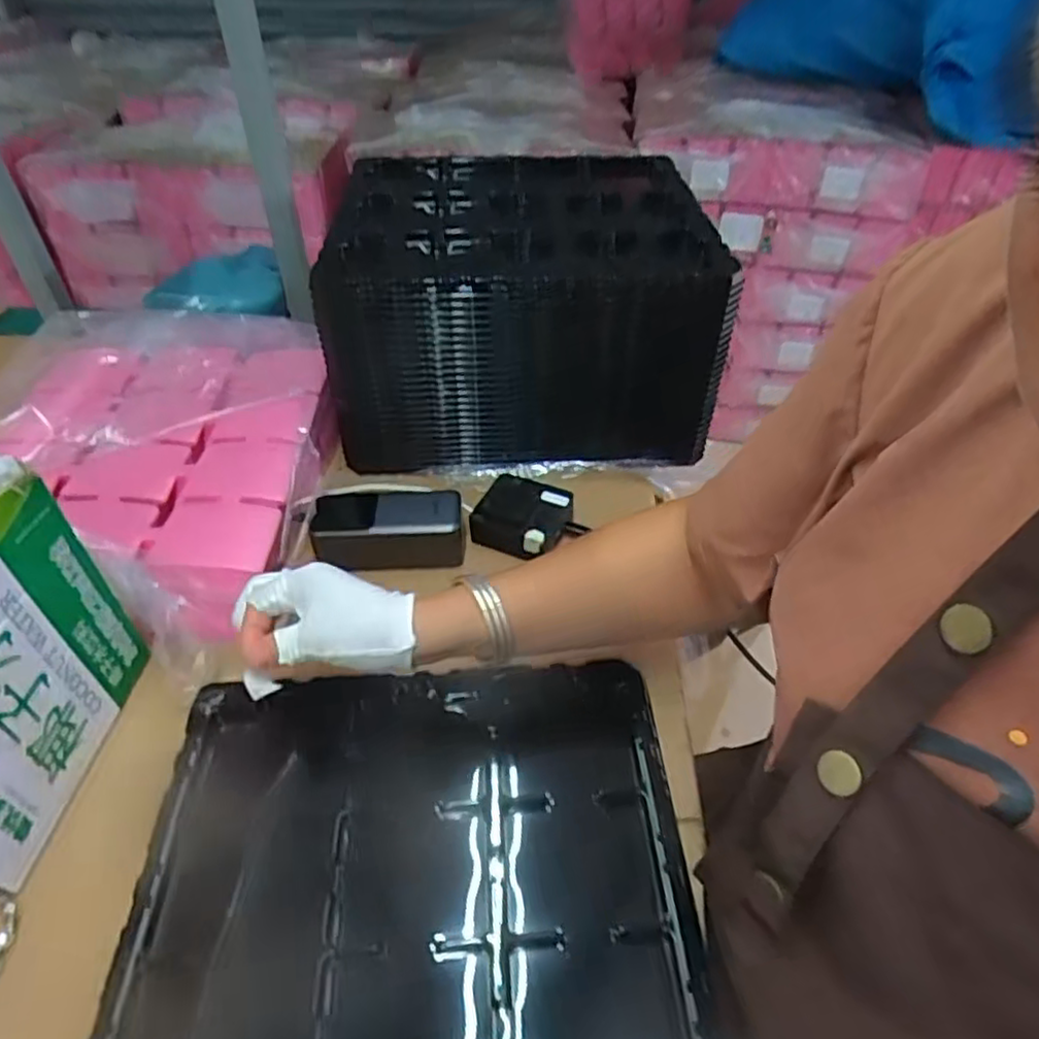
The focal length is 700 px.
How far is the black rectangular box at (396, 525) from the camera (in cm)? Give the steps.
Edges: (308, 533), (464, 527)
Physical size ~ 14.2 cm
Size in pixels = sqrt((464 - 308)**2 + (533 - 527)**2) = 156 px
Distance = focal length * physical size / size in pixels = 700 * 14.2 / 156 = 63.7 cm
